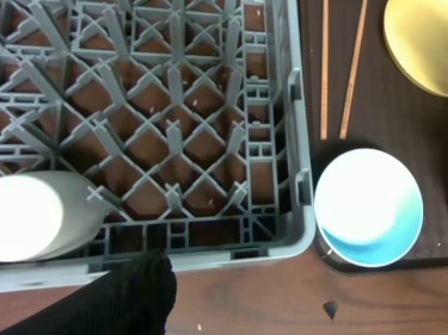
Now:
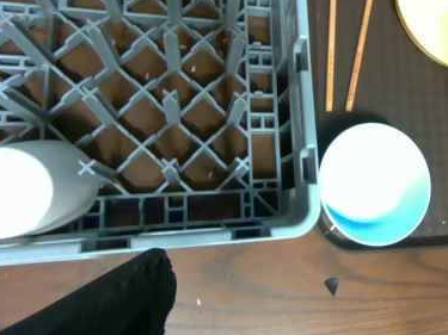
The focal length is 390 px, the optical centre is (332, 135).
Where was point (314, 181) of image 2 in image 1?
[309, 203]
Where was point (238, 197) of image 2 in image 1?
[237, 222]
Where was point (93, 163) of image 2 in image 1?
[101, 189]
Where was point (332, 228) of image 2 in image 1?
[329, 252]
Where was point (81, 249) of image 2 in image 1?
[88, 270]
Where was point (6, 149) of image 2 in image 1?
[21, 177]
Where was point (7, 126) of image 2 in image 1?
[21, 159]
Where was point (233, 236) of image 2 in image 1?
[232, 257]
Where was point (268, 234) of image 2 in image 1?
[265, 254]
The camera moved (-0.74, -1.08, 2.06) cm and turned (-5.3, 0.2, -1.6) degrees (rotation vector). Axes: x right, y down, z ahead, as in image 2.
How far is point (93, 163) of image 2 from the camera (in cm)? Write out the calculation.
In image 1: (101, 189)
Lens distortion: small
Corrected for the turn = (101, 189) rotated by (5.3, -0.2, 1.6) degrees = (100, 146)
Disparity in y = 146 - 163 = -17 px
Pixels from centre = 146 - 135 = 11 px
Depth = (focal length * move down - pixels from centre * move ahead) / disparity = (390 * (-1.08) - 11 * 2.06) / (-17) = (-421.2 - 22.66) / (-17) = -443.86 / (-17) = 26.1 cm
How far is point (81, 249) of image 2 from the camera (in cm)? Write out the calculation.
In image 1: (88, 270)
Lens distortion: small
Corrected for the turn = (88, 270) rotated by (5.3, -0.2, 1.6) degrees = (89, 224)
Disparity in y = 224 - 249 = -25 px
Pixels from centre = 224 - 135 = 89 px
Depth = (focal length * move down - pixels from centre * move ahead) / disparity = (390 * (-1.08) - 89 * 2.06) / (-25) = (-421.2 - 183.34) / (-25) = -604.54 / (-25) = 24.2 cm
